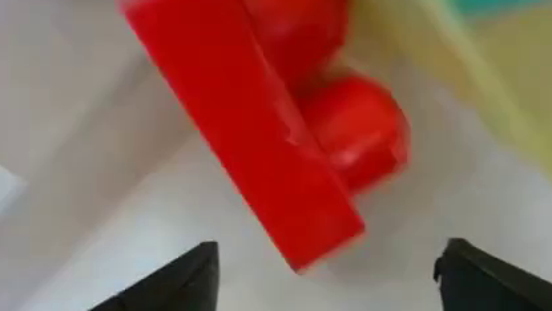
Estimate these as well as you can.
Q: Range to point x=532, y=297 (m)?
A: 0.07 m
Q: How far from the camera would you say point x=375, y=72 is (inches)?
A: 4 in
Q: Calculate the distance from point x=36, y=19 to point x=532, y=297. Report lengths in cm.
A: 12 cm
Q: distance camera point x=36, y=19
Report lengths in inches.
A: 4 in
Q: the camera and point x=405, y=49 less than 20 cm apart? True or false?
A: true
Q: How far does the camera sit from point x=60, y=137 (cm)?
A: 11 cm
